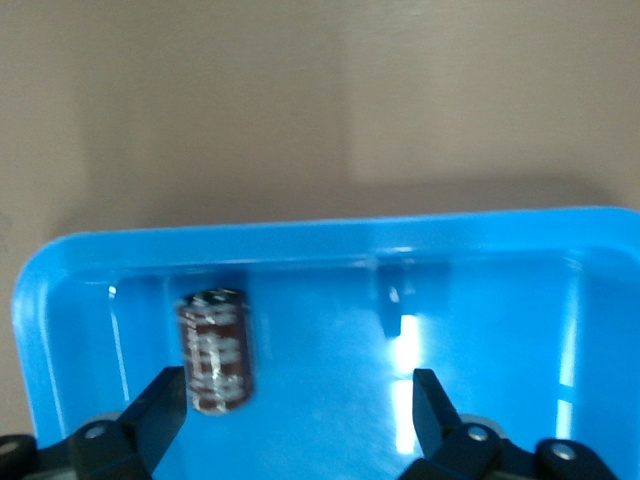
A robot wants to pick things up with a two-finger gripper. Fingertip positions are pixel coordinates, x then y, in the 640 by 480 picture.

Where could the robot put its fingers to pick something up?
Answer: [[170, 346], [276, 339]]

